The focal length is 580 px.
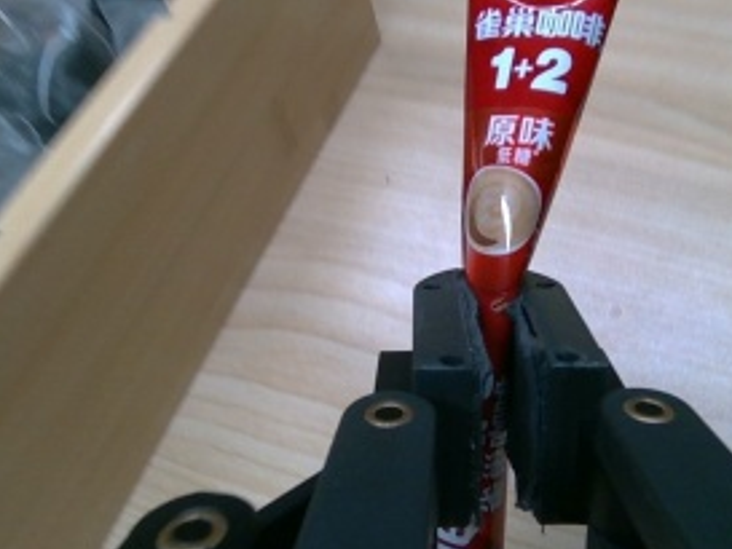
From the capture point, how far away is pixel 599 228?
0.588 feet

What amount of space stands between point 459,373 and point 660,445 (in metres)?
0.025

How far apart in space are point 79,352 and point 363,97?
0.139m

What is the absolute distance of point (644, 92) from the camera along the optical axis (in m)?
0.200

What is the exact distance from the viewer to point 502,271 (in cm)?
9.2

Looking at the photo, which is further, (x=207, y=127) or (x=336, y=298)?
(x=336, y=298)

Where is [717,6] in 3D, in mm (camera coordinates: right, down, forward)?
(136, -105, 211)

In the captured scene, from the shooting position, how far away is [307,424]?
0.174m

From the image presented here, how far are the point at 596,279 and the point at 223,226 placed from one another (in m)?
0.115

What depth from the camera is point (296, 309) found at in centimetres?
19.3

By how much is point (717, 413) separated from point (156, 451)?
16.0 cm

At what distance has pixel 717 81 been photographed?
195 mm

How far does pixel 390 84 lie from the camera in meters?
0.231

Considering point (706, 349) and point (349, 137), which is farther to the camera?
point (349, 137)

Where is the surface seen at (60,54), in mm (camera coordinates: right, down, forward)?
(-82, -60, 168)

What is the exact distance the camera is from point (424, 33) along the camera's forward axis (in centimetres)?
24.1

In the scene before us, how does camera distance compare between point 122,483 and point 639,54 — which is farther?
point 639,54
